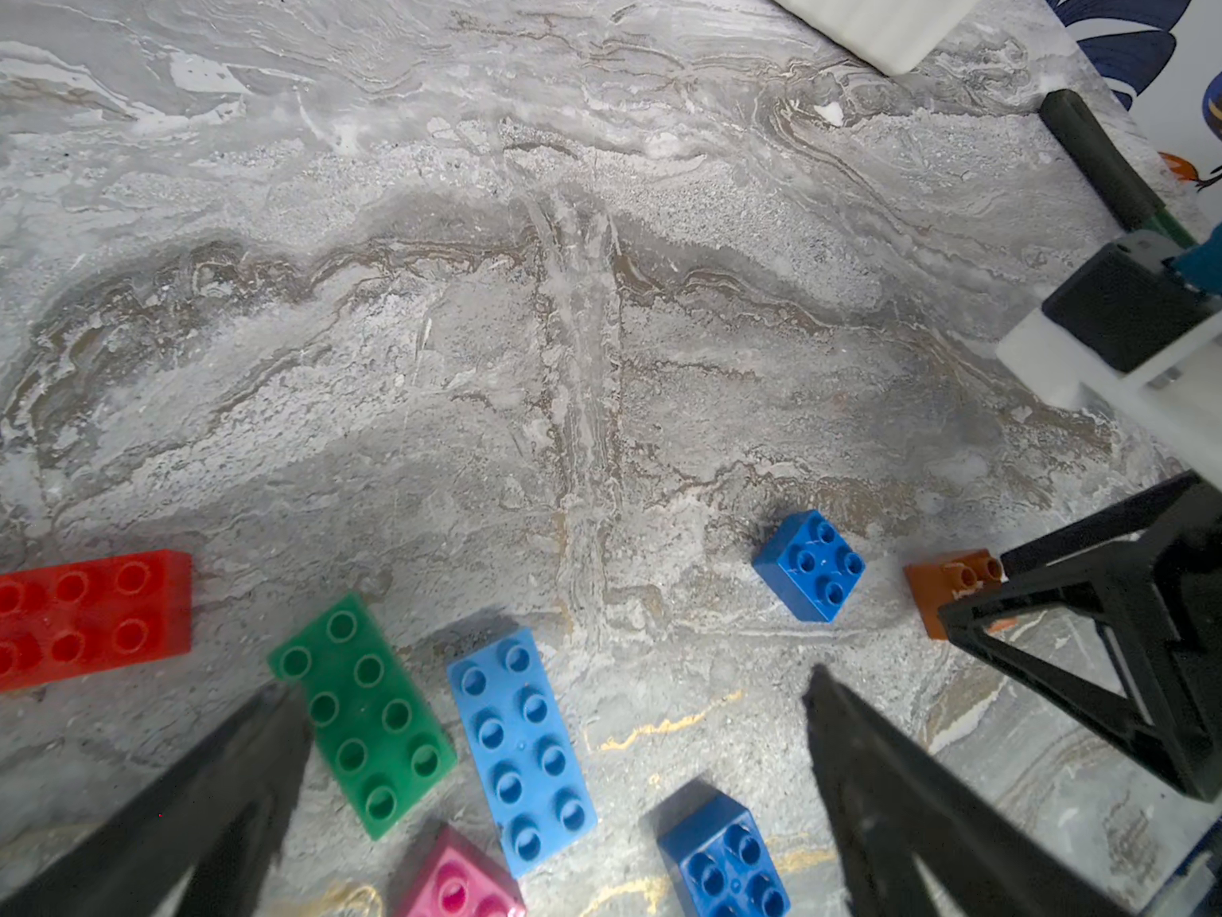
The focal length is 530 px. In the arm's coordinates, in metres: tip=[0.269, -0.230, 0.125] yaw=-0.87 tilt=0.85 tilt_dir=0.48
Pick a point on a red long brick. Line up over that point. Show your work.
Red long brick: at (48, 626)
Where the gripper would land: (490, 674)
Gap right in the picture: about -0.135 m
Gap up in the picture: about 0.014 m
Picture right, in the arm's axes = (cos(yaw), sin(yaw)) = (cos(-0.87), sin(-0.87)) = (0.645, -0.764)
Picture up, in the arm's axes = (-sin(yaw), cos(yaw)) = (0.764, 0.645)
Move = gap right * picture right + gap up * picture up = -0.135 * (0.645, -0.764) + 0.014 * (0.764, 0.645) = (-0.076, 0.112) m
Target = tip + move = (0.269, -0.230) + (-0.076, 0.112) = (0.193, -0.118) m
Length of the move = sqrt((-0.076)^2 + 0.112^2) = 0.135 m
Already lined up (within 0.02 m)? 0.135 >= 0.02, so no
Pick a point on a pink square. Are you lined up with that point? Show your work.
Pink square: at (457, 881)
Where the gripper would land: (490, 674)
Gap right in the picture: about -0.007 m
Gap up in the picture: about -0.054 m
Picture right, in the arm's axes = (cos(yaw), sin(yaw)) = (cos(-0.87), sin(-0.87)) = (0.645, -0.764)
Picture up, in the arm's axes = (-sin(yaw), cos(yaw)) = (0.764, 0.645)
Move = gap right * picture right + gap up * picture up = -0.007 * (0.645, -0.764) + (-0.054) * (0.764, 0.645) = (-0.046, -0.029) m
Target = tip + move = (0.269, -0.230) + (-0.046, -0.029) = (0.223, -0.259) m
Length of the move = sqrt((-0.046)^2 + (-0.029)^2) = 0.054 m
Lined up (within 0.02 m)? 0.054 >= 0.02, so no
